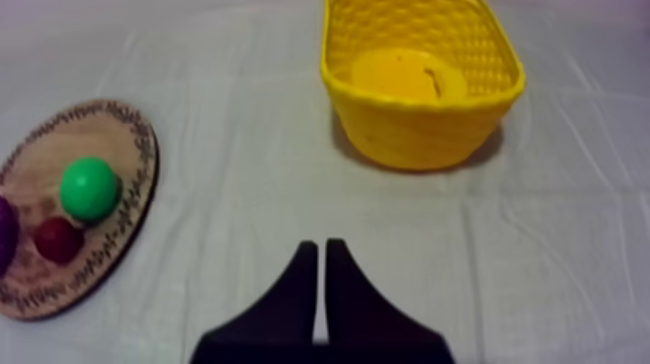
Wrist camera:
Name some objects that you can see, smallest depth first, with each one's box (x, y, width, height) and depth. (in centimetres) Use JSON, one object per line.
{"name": "red ball", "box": [34, 217, 50, 48], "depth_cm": 28.6}
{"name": "round wooden board", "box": [0, 100, 158, 219], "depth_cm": 29.0}
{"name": "green ball", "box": [60, 157, 59, 65], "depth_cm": 31.0}
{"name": "yellow basket", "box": [320, 0, 205, 170], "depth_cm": 42.8}

